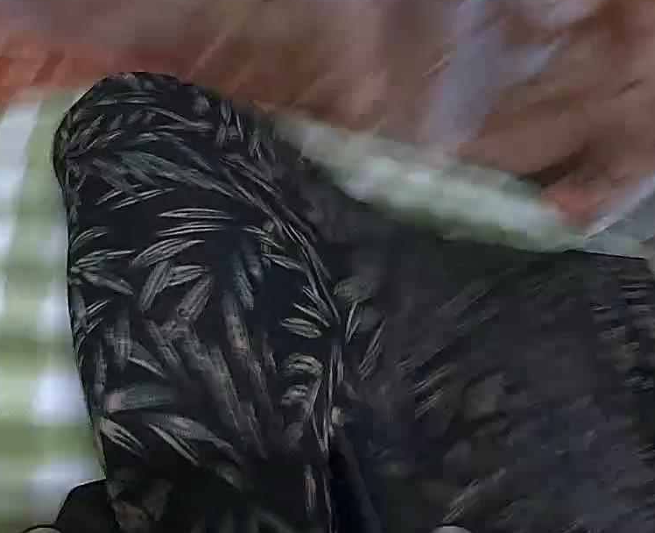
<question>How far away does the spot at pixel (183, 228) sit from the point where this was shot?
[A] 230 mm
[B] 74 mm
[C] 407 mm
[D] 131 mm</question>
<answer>[D] 131 mm</answer>
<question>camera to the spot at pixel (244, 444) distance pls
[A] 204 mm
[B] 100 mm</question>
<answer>[B] 100 mm</answer>
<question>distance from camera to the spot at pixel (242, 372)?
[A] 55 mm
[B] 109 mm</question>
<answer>[B] 109 mm</answer>
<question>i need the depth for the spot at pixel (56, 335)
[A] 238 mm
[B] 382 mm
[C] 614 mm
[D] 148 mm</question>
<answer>[D] 148 mm</answer>
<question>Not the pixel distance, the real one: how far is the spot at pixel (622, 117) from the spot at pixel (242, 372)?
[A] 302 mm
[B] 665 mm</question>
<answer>[A] 302 mm</answer>
